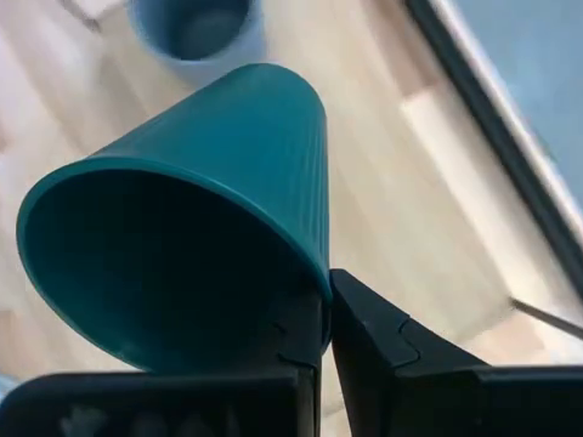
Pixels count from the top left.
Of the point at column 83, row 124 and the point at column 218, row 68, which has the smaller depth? The point at column 218, row 68 is nearer the lens.
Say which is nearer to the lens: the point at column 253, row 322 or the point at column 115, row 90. Going with the point at column 253, row 322.
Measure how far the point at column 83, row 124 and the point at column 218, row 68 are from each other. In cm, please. Roughly 20.5 centimetres in a straight line.
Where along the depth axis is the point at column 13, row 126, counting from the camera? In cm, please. Its depth is about 40.3 centimetres.
